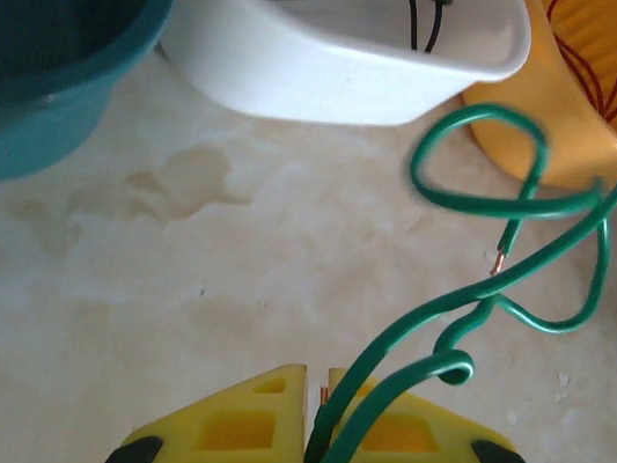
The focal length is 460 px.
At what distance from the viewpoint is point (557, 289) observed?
256 mm

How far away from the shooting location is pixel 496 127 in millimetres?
242

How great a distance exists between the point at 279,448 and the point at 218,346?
0.097 meters

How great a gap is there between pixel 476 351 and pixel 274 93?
0.146m

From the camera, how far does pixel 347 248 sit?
0.194 meters

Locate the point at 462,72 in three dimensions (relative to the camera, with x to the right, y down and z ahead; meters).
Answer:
(0.055, -0.057, 0.162)

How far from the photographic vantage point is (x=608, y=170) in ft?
0.774

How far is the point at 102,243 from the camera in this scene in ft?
0.482

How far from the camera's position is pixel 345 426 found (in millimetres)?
62

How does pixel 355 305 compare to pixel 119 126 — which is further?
pixel 355 305

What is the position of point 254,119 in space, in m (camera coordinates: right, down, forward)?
(-0.023, -0.047, 0.192)

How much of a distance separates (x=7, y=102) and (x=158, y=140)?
0.277 ft

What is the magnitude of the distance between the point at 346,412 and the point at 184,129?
134 mm

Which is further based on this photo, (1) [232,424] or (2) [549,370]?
(2) [549,370]

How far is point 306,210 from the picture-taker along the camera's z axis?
190mm

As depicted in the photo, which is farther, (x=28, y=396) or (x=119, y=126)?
(x=119, y=126)

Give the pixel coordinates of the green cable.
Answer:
[505,205]

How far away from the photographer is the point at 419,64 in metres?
0.151
